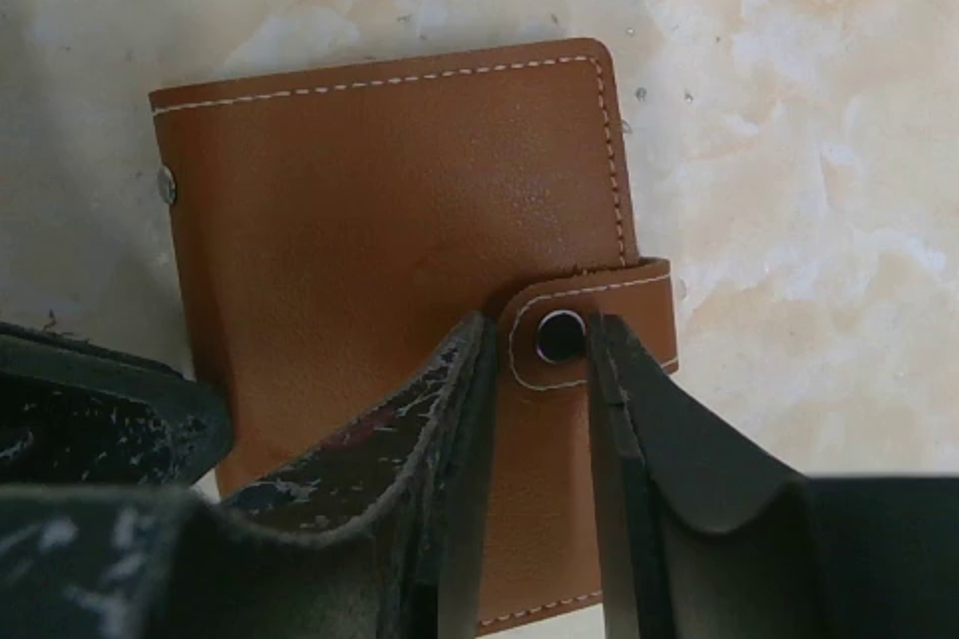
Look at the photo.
Q: The brown leather card holder seen at x=400, y=196: how far in front of the fingers, along the direction the hand points? Tell me briefly.
A: About 0.6 inches.
Q: Is the gripper pointing at the brown leather card holder seen at x=400, y=196 tightly enough, meaning within 2 inches? Yes or no?
A: Yes.
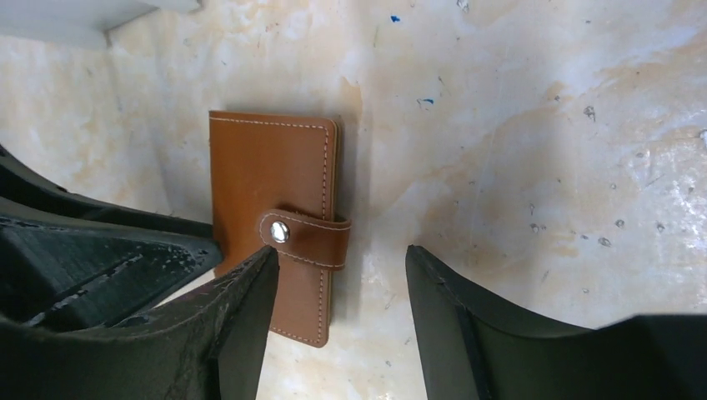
Q: The brown leather card holder seen at x=273, y=150: how far in front of the fingers, along the direction the hand points? Tell me briefly.
A: About 1.5 inches.
Q: Is the gripper pointing at the silver snap seen at x=278, y=228 tightly enough, meaning within 2 inches? Yes or no?
A: Yes.
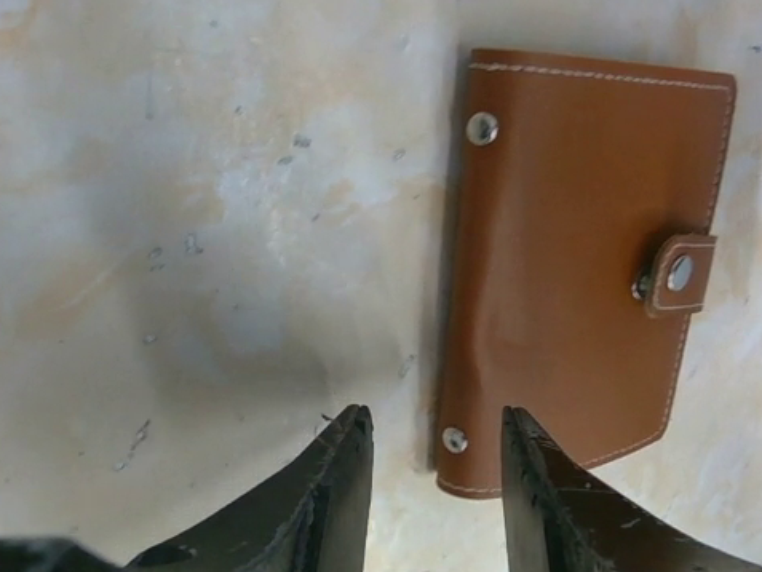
Q: The brown leather card holder seen at x=595, y=144: how far in front of the fingers, along the direction the hand points? Tell me briefly.
A: About 1.9 inches.
Q: Is the gripper pointing at the brown leather card holder seen at x=595, y=144 tightly enough, meaning within 1 inch? Yes or no?
A: No.
